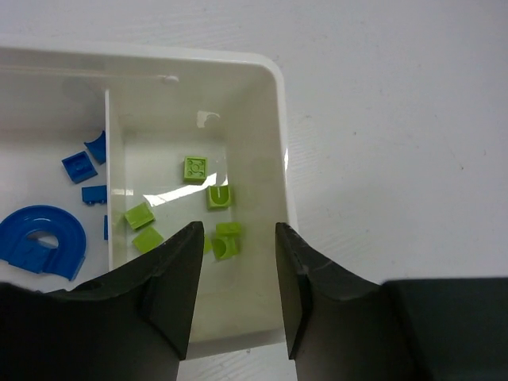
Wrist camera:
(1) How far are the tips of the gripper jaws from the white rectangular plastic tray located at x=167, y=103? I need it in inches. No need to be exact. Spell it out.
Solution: Four inches.
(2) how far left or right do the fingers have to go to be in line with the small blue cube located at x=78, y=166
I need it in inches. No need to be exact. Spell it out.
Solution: Four inches to the left.
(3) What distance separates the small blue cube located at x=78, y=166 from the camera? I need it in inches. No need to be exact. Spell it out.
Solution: Eight inches.
